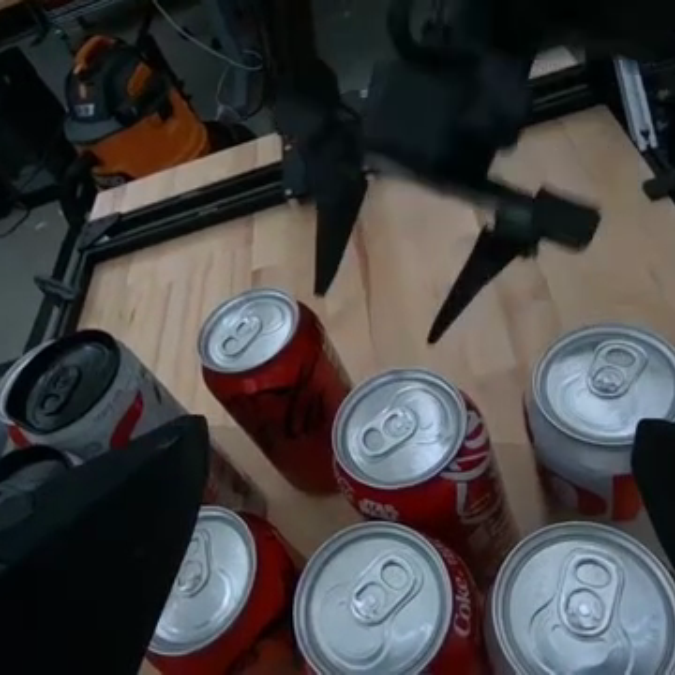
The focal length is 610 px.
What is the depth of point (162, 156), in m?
2.219
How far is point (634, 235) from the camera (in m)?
0.611
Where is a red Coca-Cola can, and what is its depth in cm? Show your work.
Pixel: (274, 374)
Edge pixels: (241, 428), (333, 350)
Size in the image = √((333 − 241)² + (428 − 350)²) = 121 px
Real size ≈ 5.8 cm
Depth = focal length × real size / size in the image = 610 × 5.8 / 121 = 29.2 cm
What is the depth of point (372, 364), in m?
0.609
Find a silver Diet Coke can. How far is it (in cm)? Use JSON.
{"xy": [81, 400], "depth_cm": 24.9}
